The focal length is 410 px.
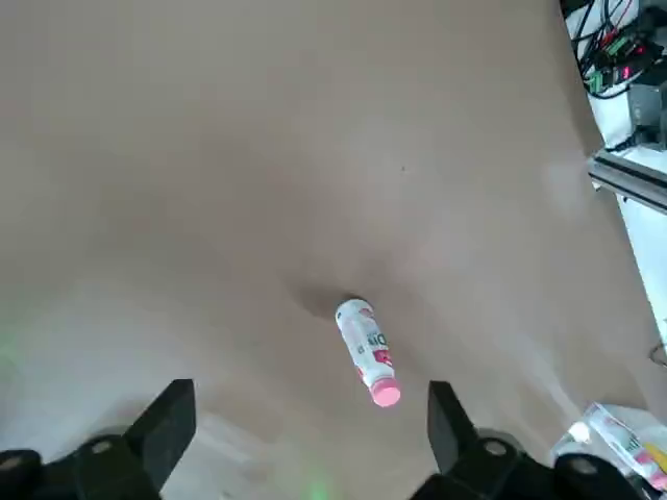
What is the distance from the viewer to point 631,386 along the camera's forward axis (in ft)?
3.552

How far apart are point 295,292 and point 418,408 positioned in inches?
17.96

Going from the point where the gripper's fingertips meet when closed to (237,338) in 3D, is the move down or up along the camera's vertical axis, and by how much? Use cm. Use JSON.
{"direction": "down", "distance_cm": 9.5}

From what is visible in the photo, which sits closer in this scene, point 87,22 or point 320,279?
point 87,22

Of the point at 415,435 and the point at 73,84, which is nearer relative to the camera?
the point at 73,84

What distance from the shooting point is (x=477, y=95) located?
0.590 metres

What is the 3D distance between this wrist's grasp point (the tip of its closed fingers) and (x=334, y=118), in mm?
473

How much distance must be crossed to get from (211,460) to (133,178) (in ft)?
2.069

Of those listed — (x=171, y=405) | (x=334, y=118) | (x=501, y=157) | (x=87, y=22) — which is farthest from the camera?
(x=501, y=157)

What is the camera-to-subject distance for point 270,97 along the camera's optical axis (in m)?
0.532

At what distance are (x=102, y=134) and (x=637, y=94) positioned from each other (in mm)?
798

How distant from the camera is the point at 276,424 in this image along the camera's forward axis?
33.51 inches

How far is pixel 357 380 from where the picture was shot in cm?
83.7

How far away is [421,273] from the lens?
0.732 m

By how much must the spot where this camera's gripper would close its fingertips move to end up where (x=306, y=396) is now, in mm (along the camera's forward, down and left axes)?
(672, 238, 50)

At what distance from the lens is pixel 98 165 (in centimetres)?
52.7

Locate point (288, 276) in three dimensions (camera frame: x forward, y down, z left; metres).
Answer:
(0.675, 0.035, 0.078)

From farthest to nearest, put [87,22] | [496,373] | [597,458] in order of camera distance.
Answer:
1. [496,373]
2. [87,22]
3. [597,458]

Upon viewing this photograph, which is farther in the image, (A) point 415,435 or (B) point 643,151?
(A) point 415,435

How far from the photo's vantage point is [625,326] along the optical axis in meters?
0.946

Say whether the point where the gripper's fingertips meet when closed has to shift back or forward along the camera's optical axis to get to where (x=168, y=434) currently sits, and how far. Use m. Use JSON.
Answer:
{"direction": "back", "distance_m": 0.038}

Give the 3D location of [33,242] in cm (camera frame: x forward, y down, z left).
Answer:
(55.7, -1.9, 41.9)

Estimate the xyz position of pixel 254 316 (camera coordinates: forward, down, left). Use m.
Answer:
(0.700, 0.105, 0.139)

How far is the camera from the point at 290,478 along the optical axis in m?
0.959

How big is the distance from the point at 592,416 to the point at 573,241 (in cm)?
60.5

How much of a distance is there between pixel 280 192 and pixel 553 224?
50.6cm

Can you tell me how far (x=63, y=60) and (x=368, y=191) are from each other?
0.421 metres
